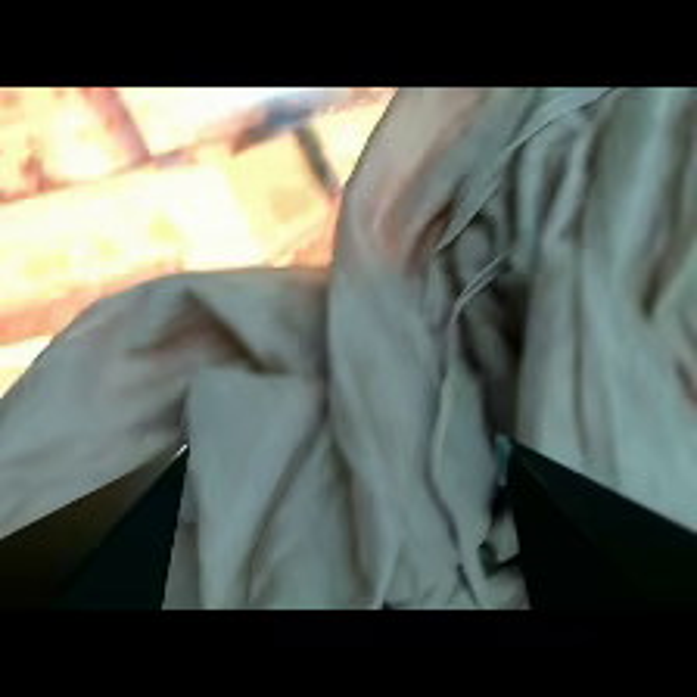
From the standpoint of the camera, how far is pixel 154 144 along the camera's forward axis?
0.38 m

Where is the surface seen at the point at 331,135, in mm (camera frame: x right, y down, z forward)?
(3, -116, 383)

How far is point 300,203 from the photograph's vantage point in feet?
1.26

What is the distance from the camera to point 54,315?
37.3 centimetres

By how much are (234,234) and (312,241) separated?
4.0cm

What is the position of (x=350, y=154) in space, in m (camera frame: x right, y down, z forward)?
(0.013, -0.106, 0.384)

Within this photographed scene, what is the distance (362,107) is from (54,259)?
17.4cm

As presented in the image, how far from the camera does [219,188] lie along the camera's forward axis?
1.245 feet

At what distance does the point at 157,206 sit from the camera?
0.38 meters

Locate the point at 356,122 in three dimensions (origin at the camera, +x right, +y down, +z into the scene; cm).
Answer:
(1.6, -12.2, 38.4)

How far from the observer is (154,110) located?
37.4 centimetres

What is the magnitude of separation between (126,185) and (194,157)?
3.7 cm

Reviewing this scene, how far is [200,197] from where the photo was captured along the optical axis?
0.38 metres

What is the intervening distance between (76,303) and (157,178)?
7.5 centimetres

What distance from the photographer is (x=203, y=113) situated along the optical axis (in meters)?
0.38

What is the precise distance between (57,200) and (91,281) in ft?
0.14

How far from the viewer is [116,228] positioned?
0.38 meters

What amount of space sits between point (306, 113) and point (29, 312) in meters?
0.17
